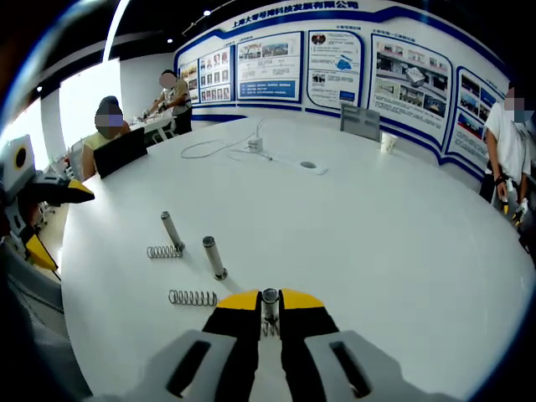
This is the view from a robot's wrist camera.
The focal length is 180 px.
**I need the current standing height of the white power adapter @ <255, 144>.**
37 mm

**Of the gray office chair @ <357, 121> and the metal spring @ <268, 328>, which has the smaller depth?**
the metal spring

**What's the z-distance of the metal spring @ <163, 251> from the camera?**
202 mm

